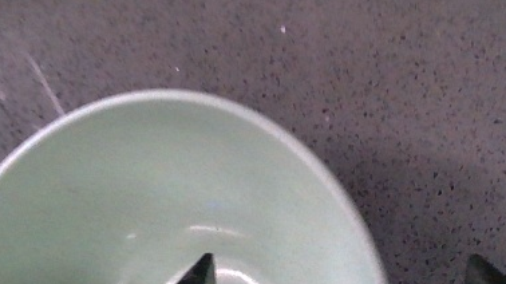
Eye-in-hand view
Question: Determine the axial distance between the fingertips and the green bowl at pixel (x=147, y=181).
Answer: 65 mm

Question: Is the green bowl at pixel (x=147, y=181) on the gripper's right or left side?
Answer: left

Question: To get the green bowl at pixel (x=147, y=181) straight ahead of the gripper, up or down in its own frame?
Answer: down

